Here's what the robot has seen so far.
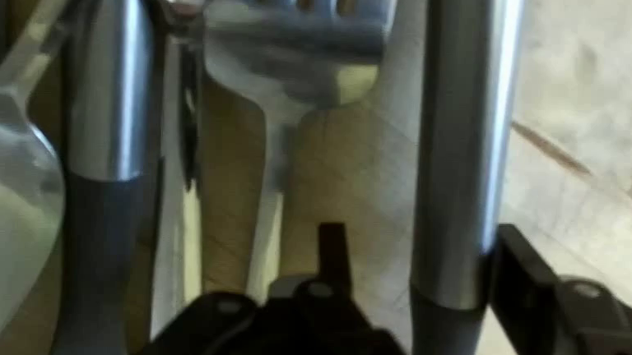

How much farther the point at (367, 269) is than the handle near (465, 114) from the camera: 4.5 centimeters.
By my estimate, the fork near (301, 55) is 13.7 centimeters from the camera.
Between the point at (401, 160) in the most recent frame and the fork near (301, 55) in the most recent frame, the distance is 5.0 centimeters.
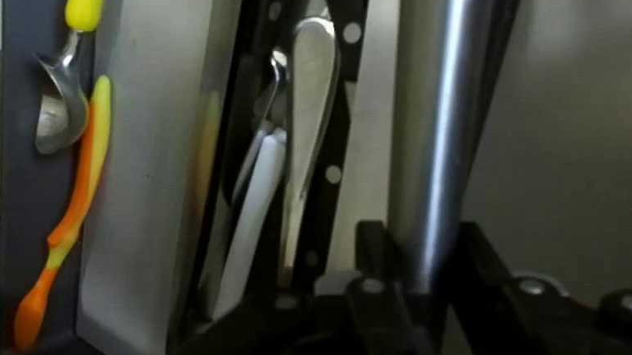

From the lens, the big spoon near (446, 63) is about 13.4 centimeters away.
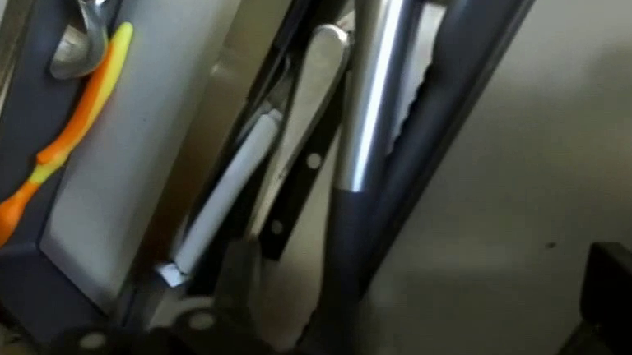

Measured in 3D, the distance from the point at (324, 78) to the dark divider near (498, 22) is 8.0 centimeters.
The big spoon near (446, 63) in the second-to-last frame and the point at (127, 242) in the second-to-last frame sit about 25.9 centimeters from each other.
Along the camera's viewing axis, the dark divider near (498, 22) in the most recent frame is 24.8 centimeters out.
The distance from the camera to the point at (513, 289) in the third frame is 25.8 centimeters.
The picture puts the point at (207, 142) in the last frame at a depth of 30.7 centimeters.
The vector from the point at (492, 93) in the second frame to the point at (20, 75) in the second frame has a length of 24.3 centimeters.
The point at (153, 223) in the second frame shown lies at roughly 33.0 centimeters from the camera.
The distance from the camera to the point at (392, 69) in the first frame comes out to 16.1 centimeters.
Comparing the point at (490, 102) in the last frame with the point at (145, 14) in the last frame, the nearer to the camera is the point at (490, 102) in the last frame.
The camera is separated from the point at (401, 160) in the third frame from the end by 17.2 centimeters.
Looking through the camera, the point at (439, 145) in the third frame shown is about 26.8 centimeters away.
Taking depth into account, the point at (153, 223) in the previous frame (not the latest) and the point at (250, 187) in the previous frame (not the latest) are 9.1 centimeters apart.
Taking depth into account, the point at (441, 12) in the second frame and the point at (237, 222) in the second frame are 16.4 centimeters apart.
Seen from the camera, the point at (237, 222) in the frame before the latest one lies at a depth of 27.2 centimeters.
